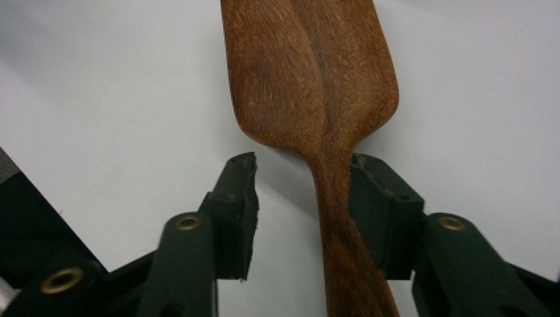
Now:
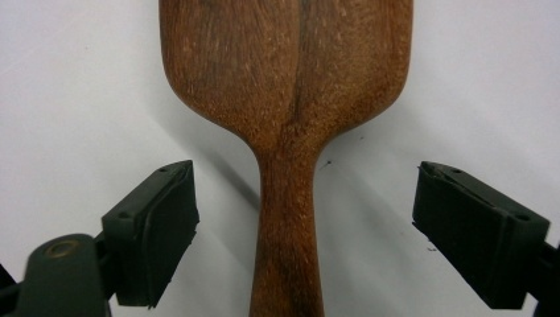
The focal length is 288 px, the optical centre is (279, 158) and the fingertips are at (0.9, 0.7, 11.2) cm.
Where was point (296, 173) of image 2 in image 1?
[338, 166]
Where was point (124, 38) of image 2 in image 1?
[199, 117]
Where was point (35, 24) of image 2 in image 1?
[141, 120]
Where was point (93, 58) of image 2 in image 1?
[179, 133]
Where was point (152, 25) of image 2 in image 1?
[216, 105]
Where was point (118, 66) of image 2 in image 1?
[197, 135]
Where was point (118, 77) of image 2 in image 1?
[197, 142]
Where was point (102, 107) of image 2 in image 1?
[189, 164]
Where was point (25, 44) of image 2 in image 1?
[136, 133]
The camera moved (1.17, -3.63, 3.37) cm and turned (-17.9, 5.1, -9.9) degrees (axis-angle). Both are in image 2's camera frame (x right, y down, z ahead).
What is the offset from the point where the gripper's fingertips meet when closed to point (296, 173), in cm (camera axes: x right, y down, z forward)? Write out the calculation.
Match in image 1: (338, 166)
Lens distortion: small
With the camera's turn undone = (338, 166) rotated by (17.9, -5.1, 9.9) degrees = (319, 83)
Parallax in y = 83 − 173 = -90 px
Pixels from centre = 83 − 158 = -75 px
Depth = (focal length × move down − pixels from centre × move ahead) / parallax = (288 × (-3.63) − (-75) × 3.37) / (-90) = (-1045.44 − (-252.75)) / (-90) = -792.69 / (-90) = 8.8 cm
Right of the camera = (x − centre x) × depth / focal length = (296 − 279) × 8.8 / 288 = 0.5 cm
Down from the camera = (y − centre y) × depth / focal length = (173 − 158) × 8.8 / 288 = 0.5 cm
From the fingertips = (right, down, depth) − fingertips = (0.5, 0.5, 8.8) − (0.9, 0.7, 11.2) = (-0.4, -0.2, -2.4) cm
If I closed now, would that point be between the fingertips? yes
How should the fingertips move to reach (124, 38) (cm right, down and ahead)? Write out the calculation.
Match in image 1: (199, 117)
Lens distortion: small
With the camera's turn undone = (199, 117) rotated by (17.9, -5.1, 9.9) degrees = (178, -3)
Parallax in x = 178 − 124 = 54 px
Pixels from centre = 178 − 279 = -101 px
Depth = (focal length × move right − pixels from centre × move ahead) / parallax = (288 × 1.17 − (-101) × 3.37) / 54 = (336.96 − (-340.37)) / 54 = 677.33 / 54 = 12.5 cm
Right of the camera = (x − centre x) × depth / focal length = (124 − 279) × 12.5 / 288 = -6.7 cm
Down from the camera = (y − centre y) × depth / focal length = (38 − 158) × 12.5 / 288 = -5.2 cm
From the fingertips = (right, down, depth) − fingertips = (-6.7, -5.2, 12.5) − (0.9, 0.7, 11.2) = (-7.6, -5.9, 1.3) cm
If I closed now, would that point be between the fingertips? no
